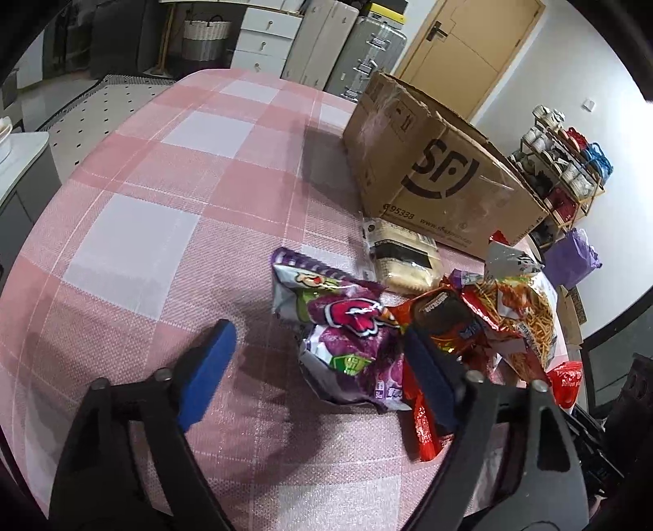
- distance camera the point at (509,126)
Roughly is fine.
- 160 cm
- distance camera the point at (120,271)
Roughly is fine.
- 11 cm
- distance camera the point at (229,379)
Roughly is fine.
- 11 cm
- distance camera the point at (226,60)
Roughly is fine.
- 127 cm
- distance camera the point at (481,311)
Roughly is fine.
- 11 cm
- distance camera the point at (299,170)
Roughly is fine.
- 22 cm
